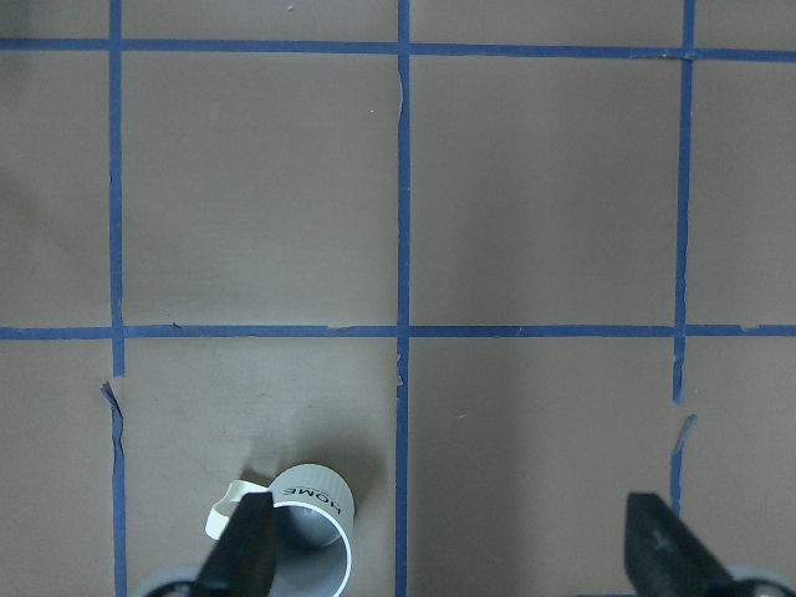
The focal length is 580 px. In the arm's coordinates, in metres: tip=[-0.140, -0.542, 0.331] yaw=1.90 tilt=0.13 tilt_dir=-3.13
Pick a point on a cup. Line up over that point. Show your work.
Cup: pixel (314, 500)
Where the gripper would land: (403, 372)
Offset right in the picture ≈ -0.069 m
Offset up in the picture ≈ -0.080 m
Picture right, in the arm's axes = (cos(yaw), sin(yaw)) = (cos(1.90), sin(1.90)) = (-0.323, 0.946)
Picture up, in the arm's axes = (-sin(yaw), cos(yaw)) = (-0.946, -0.323)
Move = offset right · picture right + offset up · picture up = -0.069 · (-0.323, 0.946) + (-0.080) · (-0.946, -0.323) = (0.098, -0.039) m
New position = tip + move = (-0.140, -0.542) + (0.098, -0.039) = (-0.042, -0.581) m
Distance to move = √(0.098² + (-0.039)²) = 0.105 m
Lined up to begin with (within 0.02 m)? 0.105 ≥ 0.02, so no
